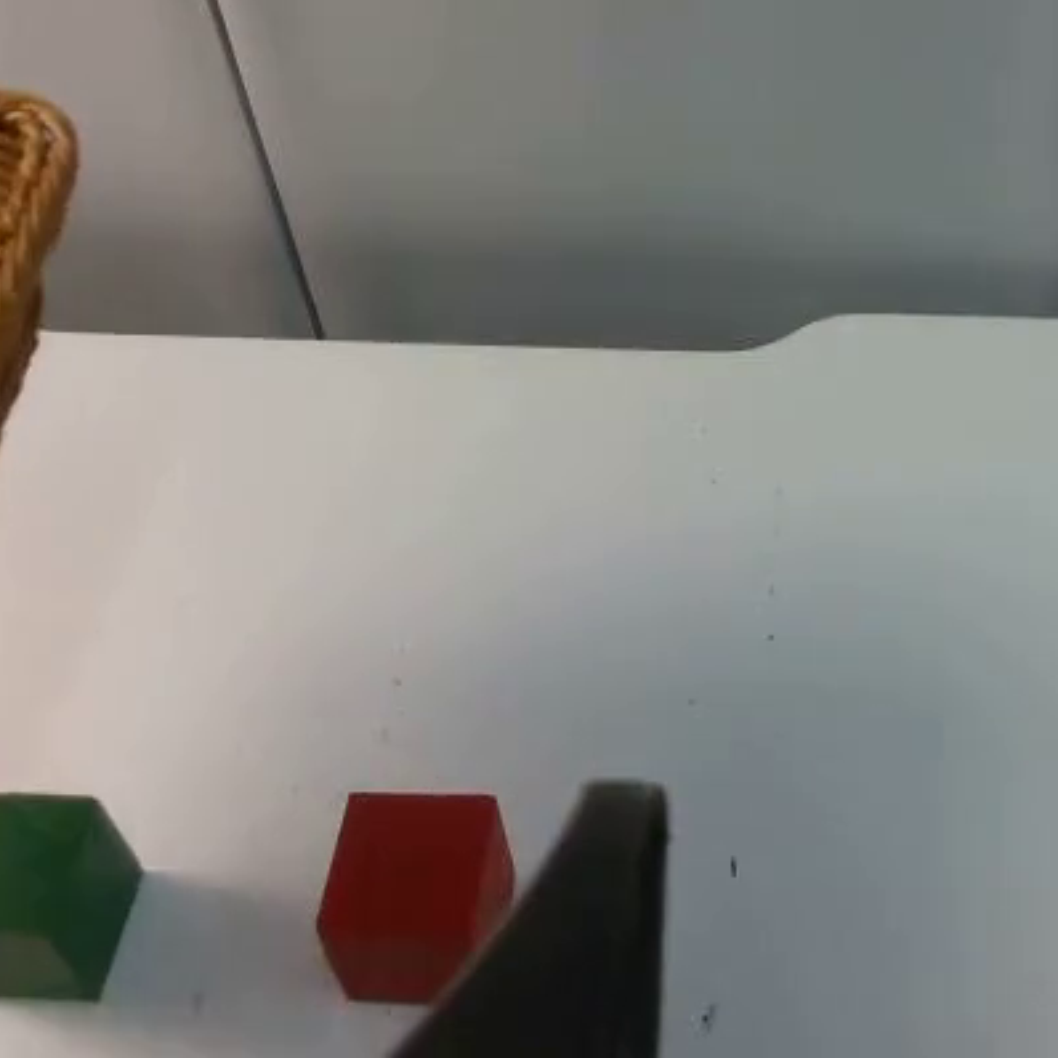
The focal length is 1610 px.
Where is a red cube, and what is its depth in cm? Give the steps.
Location: (421, 870)
Opposite edges: (412, 1001), (417, 797)
Size in the image = sqrt((417 - 412)**2 + (1001 - 797)**2) = 204 px
Physical size ~ 6.6 cm
Depth = focal length * physical size / size in the image = 1610 * 6.6 / 204 = 52.1 cm
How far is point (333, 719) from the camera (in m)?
0.623
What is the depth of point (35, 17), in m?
0.740
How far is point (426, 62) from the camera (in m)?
0.735
